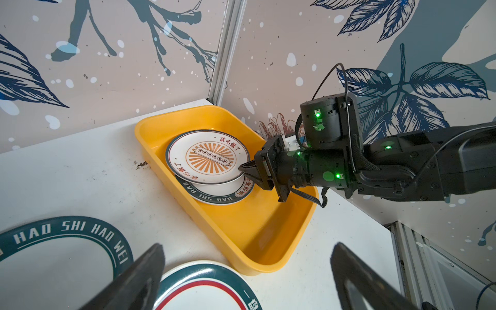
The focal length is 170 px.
Prompt: Relative to the top plate at (205, 155), is the gripper on the right? Write 1 for yes and 0 for no.
Response: 1

Prompt: Direction in the image for moving the lettered plate at (202, 284) to the top plate at (205, 155)? Answer up or down.
Response: up

Prompt: Is the claw currently positioned right of the lettered plate at (202, 284)? Write 1 for yes and 0 for no.
Response: 1

Prompt: The lettered plate at (202, 284) is staying where it is; to get the top plate at (205, 155) there, must it go farther from the camera or closer to it?
Response: closer

